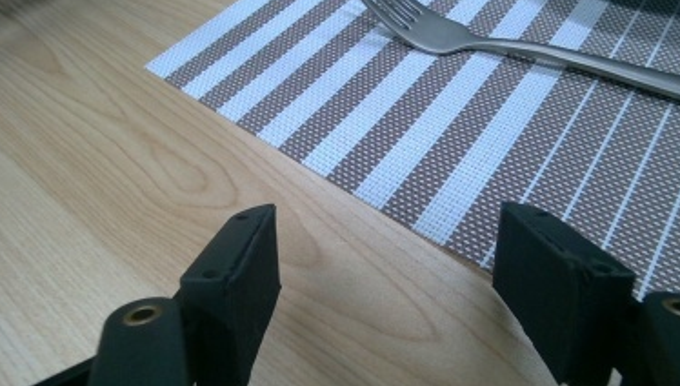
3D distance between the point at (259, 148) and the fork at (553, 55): 0.118m
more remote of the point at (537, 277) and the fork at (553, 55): the fork at (553, 55)
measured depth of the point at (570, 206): 0.118m
